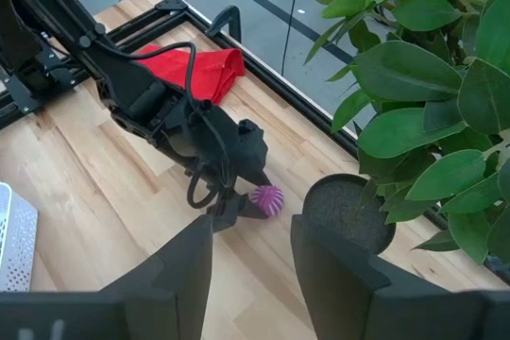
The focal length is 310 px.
The plant near (442,124) - right of the hand or not? Return JSON. -> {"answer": true}
The plant near (442,124) relative to the end effector axis, up/down, as seen from the wrist camera? Report lengths in millimeters. Return JSON. Count up as positive. -> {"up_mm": 28}
sideways offset the ball near (266,199) vs gripper
Report lengths in millimeters. Return JSON. Count left as positive. -> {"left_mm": -52}
